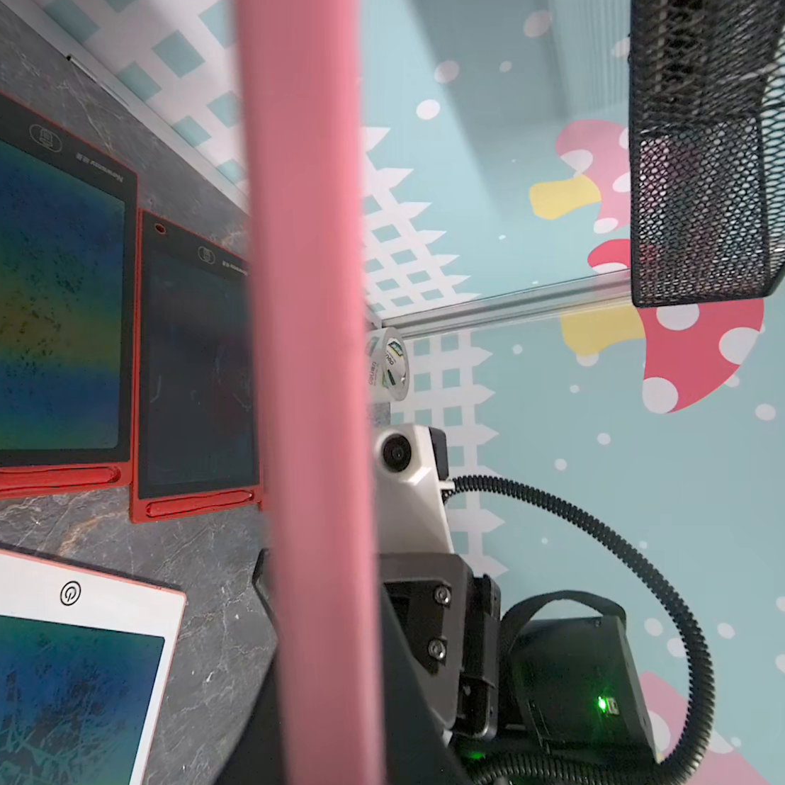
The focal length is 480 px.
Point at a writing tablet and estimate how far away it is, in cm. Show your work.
Location: (195, 404)
Endpoints: (195, 234), (195, 514)
Size in pixels = 514 − 234 = 280 px
Physical size ≈ 23.2 cm
Depth = focal length × physical size / size in pixels = 480 × 23.2 / 280 = 39.8 cm
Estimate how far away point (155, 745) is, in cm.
33.5
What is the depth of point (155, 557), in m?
0.35
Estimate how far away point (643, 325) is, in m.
0.67
